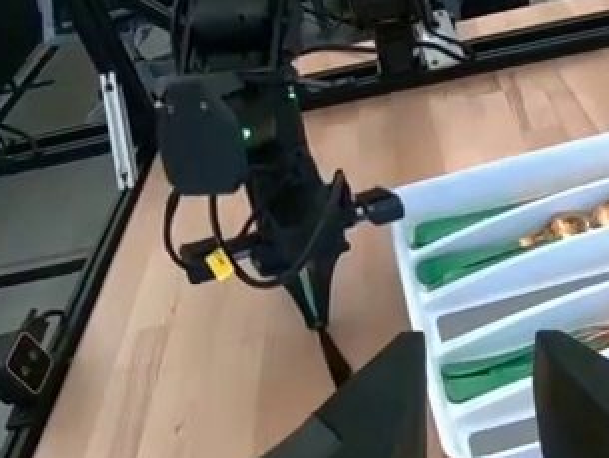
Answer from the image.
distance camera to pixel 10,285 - 2643 mm
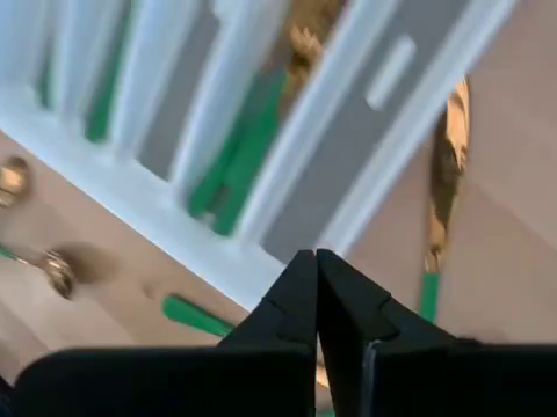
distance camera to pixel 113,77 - 285 mm
